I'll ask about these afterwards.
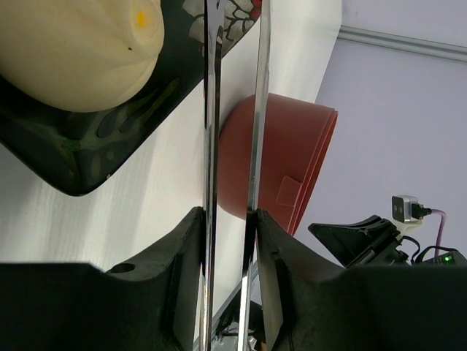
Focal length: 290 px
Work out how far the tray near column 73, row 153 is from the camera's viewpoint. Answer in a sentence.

The tray near column 73, row 153 is at a depth of 10.9 cm.

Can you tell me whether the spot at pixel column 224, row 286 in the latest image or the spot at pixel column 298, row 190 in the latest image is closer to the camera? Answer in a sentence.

Looking at the spot at pixel column 224, row 286 in the latest image and the spot at pixel column 298, row 190 in the latest image, the camera sits closer to the spot at pixel column 298, row 190 in the latest image.

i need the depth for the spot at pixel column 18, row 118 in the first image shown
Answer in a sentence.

The spot at pixel column 18, row 118 in the first image shown lies at roughly 8.7 cm from the camera.

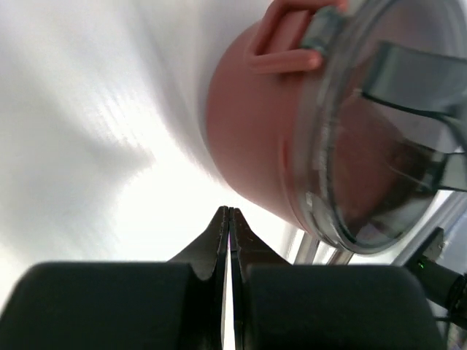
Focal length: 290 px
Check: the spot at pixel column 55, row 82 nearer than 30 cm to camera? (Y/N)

Y

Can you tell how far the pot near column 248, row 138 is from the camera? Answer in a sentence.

Relative to the camera, the pot near column 248, row 138 sits at a depth of 15.7 cm.

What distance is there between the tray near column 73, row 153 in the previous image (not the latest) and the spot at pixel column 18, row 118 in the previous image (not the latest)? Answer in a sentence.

Measured point to point, the tray near column 73, row 153 in the previous image (not the latest) and the spot at pixel column 18, row 118 in the previous image (not the latest) are 2.5 cm apart.

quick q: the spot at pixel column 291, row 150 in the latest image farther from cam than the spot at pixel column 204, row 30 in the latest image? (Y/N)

N

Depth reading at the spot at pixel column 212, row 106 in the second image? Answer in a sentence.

Relative to the camera, the spot at pixel column 212, row 106 in the second image sits at a depth of 19.2 cm.

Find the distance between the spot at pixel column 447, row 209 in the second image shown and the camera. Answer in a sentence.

The spot at pixel column 447, row 209 in the second image shown lies at roughly 53.1 cm from the camera.

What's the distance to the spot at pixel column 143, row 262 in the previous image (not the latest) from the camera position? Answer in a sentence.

The image puts the spot at pixel column 143, row 262 in the previous image (not the latest) at a depth of 7.5 cm.

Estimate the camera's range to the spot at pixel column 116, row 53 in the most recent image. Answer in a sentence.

The range from the camera to the spot at pixel column 116, row 53 in the most recent image is 16.4 cm.

